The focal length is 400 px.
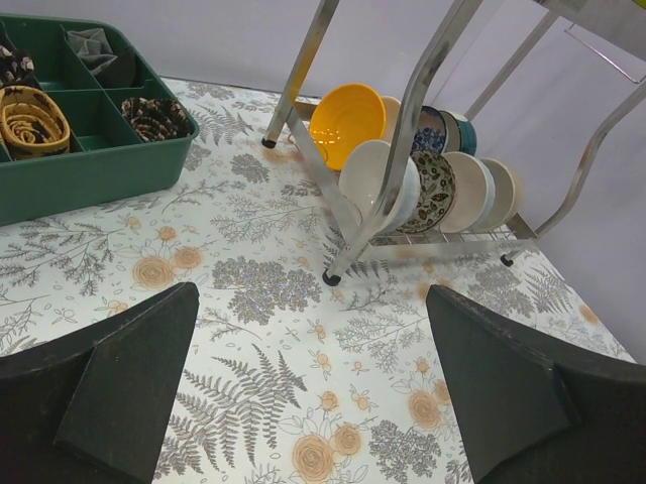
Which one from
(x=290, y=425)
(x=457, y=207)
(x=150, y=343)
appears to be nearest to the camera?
(x=150, y=343)

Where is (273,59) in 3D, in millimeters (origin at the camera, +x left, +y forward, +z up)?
(78, 728, 343)

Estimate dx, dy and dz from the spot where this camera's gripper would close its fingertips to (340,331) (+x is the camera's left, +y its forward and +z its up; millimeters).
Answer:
(-31, 306, -80)

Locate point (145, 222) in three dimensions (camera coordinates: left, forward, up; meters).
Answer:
(0.188, 0.439, 0.026)

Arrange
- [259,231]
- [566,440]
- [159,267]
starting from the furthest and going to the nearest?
[259,231] > [159,267] > [566,440]

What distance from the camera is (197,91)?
643 millimetres

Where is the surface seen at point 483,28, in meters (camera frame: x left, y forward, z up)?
(-0.381, 0.883, 0.490)

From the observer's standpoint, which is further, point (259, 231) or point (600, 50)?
point (600, 50)

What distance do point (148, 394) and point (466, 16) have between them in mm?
350

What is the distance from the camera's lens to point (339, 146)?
0.584 meters

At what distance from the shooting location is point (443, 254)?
0.551 meters

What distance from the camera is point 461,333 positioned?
116 millimetres

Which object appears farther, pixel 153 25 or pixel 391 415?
pixel 153 25

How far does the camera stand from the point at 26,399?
63 millimetres

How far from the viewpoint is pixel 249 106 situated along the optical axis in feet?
2.223

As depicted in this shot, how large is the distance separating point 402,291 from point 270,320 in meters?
0.203

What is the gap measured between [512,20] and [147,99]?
2.541 ft

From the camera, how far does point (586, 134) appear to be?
2.418 ft

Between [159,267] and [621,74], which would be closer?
[159,267]

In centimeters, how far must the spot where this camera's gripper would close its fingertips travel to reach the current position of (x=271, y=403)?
25.9

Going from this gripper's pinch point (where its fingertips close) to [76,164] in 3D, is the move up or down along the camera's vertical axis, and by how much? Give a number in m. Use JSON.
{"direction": "up", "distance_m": 0.092}

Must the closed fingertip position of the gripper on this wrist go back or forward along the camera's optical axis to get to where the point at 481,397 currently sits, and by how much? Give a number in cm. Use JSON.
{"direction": "back", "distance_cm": 4.7}

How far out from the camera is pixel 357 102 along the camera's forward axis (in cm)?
56.0

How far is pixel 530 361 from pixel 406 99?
0.331 m

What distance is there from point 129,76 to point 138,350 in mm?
484

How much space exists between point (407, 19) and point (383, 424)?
2.480 ft

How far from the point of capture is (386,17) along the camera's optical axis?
767 millimetres
